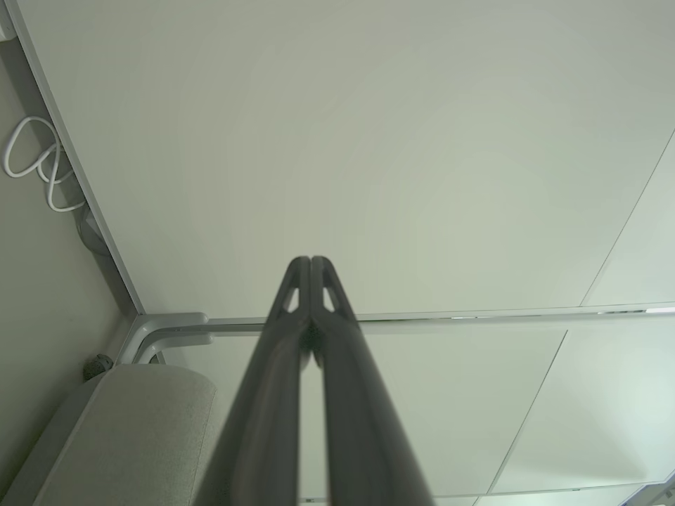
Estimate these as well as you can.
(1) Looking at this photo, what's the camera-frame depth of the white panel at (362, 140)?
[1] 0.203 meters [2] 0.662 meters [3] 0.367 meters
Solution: 2
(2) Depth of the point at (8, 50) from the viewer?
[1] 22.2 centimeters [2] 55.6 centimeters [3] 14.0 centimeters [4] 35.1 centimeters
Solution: 2
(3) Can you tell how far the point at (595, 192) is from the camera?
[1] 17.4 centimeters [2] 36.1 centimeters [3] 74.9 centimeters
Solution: 3
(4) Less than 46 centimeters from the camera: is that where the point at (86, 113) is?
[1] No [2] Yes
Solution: 1
